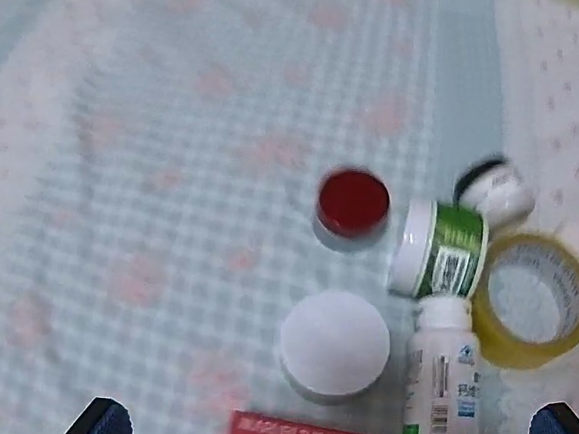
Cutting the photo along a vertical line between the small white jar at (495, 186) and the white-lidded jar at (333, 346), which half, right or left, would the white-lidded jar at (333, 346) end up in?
left
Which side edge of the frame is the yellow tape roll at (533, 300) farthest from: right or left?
left
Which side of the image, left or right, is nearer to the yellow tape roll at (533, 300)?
right
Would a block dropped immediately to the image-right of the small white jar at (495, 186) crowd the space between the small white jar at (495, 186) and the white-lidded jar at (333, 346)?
no
